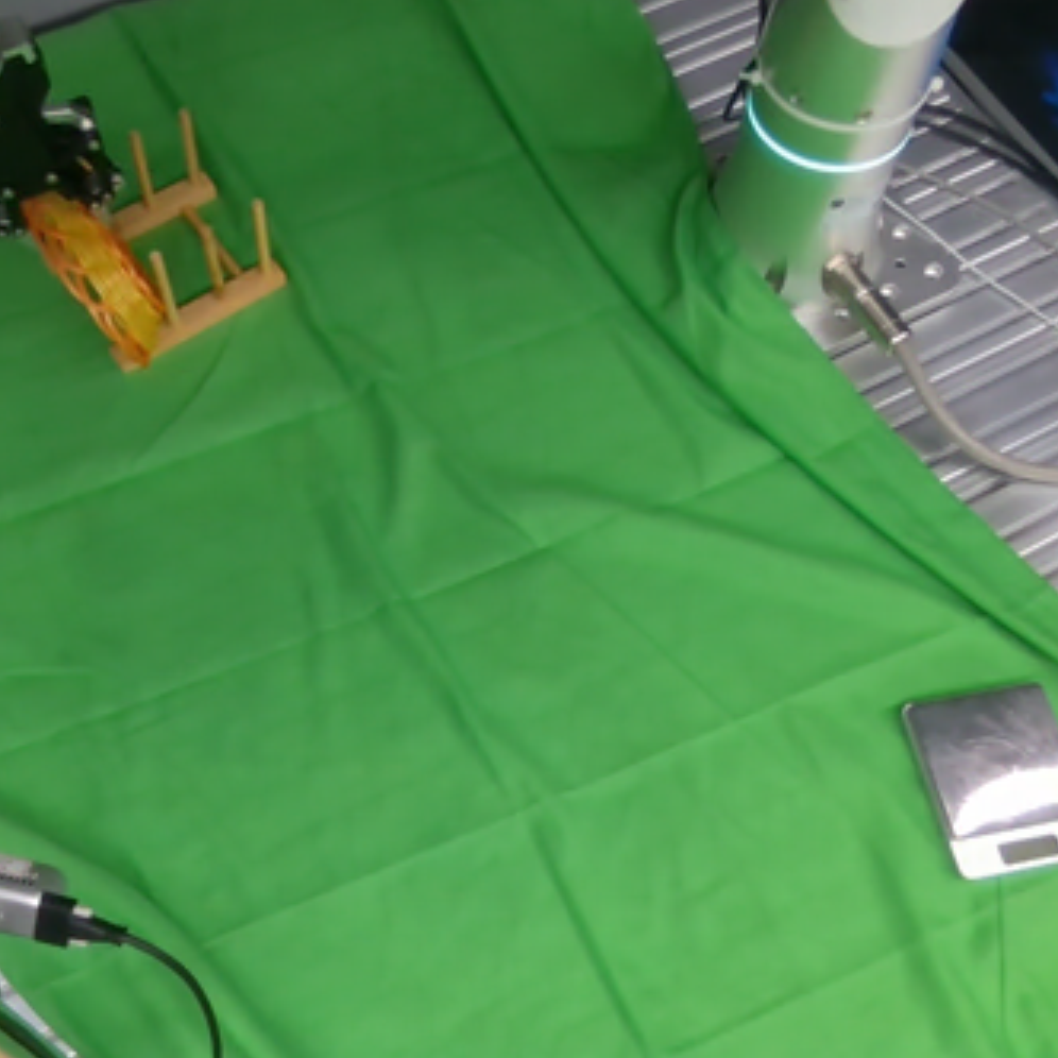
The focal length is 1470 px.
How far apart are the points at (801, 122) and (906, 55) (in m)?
0.09
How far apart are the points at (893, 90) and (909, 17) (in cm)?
7.0
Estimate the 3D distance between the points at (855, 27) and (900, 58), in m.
0.04
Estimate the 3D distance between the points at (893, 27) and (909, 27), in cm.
1.1
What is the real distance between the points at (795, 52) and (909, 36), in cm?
7.9
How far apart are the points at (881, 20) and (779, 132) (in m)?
0.13
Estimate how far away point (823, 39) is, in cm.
98.4
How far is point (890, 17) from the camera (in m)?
0.95
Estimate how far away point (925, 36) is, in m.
0.97
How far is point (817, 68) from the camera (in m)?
1.00
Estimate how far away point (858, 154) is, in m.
1.07
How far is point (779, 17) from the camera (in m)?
1.02
